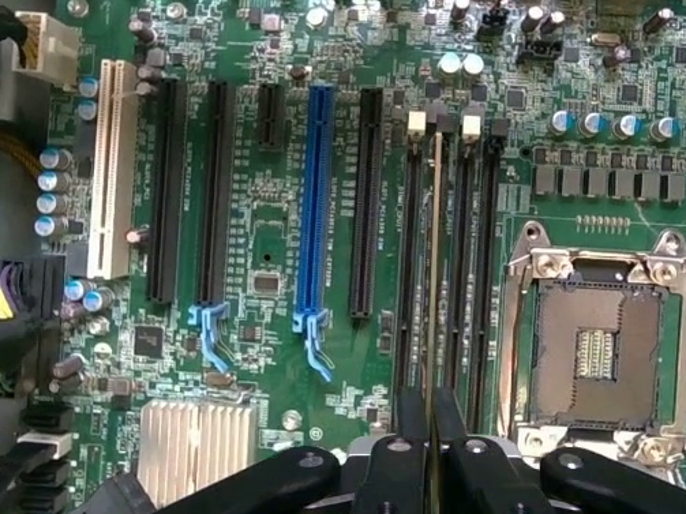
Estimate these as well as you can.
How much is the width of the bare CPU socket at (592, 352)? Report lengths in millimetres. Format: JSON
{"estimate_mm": 48}

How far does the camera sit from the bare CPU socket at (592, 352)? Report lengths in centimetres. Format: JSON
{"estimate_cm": 21.6}

